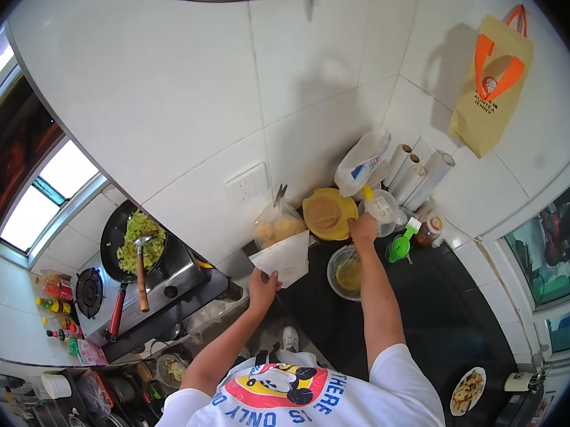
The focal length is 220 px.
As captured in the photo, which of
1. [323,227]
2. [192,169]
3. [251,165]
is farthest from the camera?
[323,227]

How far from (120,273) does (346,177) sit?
0.82 metres

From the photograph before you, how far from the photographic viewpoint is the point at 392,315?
13.46 inches

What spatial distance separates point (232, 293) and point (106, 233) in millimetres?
730

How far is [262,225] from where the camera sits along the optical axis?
0.57 m

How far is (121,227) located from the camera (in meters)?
0.67

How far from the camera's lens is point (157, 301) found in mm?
679

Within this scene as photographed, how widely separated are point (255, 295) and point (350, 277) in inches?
13.42

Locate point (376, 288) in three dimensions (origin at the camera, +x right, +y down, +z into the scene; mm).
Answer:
(191, 154, 404)

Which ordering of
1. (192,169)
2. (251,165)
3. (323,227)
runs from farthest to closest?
1. (323,227)
2. (251,165)
3. (192,169)

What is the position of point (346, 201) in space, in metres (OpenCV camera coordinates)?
(0.179, -0.036, 0.623)

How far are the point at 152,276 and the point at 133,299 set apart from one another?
0.13 metres

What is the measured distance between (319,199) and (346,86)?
0.32 meters

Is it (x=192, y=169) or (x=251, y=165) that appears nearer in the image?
(x=192, y=169)

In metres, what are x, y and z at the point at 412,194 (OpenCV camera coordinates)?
(0.422, -0.066, 0.631)

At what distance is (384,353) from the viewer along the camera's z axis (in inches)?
10.19

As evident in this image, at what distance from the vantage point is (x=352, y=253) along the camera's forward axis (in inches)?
24.14

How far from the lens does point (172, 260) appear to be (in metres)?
0.70

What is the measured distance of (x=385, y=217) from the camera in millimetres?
614

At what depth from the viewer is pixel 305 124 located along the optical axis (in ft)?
1.41

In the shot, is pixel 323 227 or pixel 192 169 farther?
pixel 323 227

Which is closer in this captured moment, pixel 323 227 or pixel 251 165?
pixel 251 165

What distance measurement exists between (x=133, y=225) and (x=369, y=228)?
844mm
